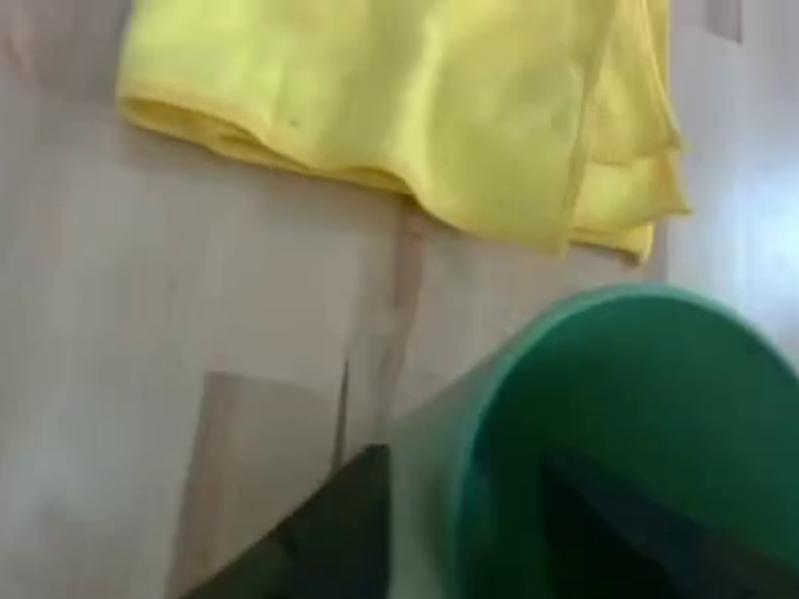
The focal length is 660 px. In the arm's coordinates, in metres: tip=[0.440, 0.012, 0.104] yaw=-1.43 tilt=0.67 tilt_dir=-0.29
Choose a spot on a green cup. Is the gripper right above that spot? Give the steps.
Green cup: pixel (638, 382)
Where the gripper would land: (340, 496)
Offset right in the picture: about 0.047 m
Offset up in the picture: about 0.023 m
Picture right, in the arm's axes = (cos(yaw), sin(yaw)) = (cos(-1.43), sin(-1.43)) = (0.140, -0.990)
Picture up, in the arm's axes = (-sin(yaw), cos(yaw)) = (0.990, 0.140)
Move = offset right * picture right + offset up * picture up = 0.047 * (0.140, -0.990) + 0.023 * (0.990, 0.140) = (0.029, -0.043) m
Target = tip + move = (0.440, 0.012) + (0.029, -0.043) = (0.469, -0.031) m
Length of the move = sqrt(0.029^2 + (-0.043)^2) = 0.052 m
Lined up (within 0.02 m)? 0.052 >= 0.02, so no
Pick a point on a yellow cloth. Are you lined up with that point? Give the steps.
Yellow cloth: pixel (473, 103)
Where the gripper would land: (340, 496)
Offset right in the picture: about 0.042 m
Offset up in the picture: about 0.145 m
Picture right, in the arm's axes = (cos(yaw), sin(yaw)) = (cos(-1.43), sin(-1.43)) = (0.140, -0.990)
Picture up, in the arm's axes = (-sin(yaw), cos(yaw)) = (0.990, 0.140)
Move = offset right * picture right + offset up * picture up = 0.042 * (0.140, -0.990) + 0.145 * (0.990, 0.140) = (0.149, -0.021) m
Target = tip + move = (0.440, 0.012) + (0.149, -0.021) = (0.589, -0.009) m
Length of the move = sqrt(0.149^2 + (-0.021)^2) = 0.150 m
Lined up (within 0.02 m)? 0.150 >= 0.02, so no
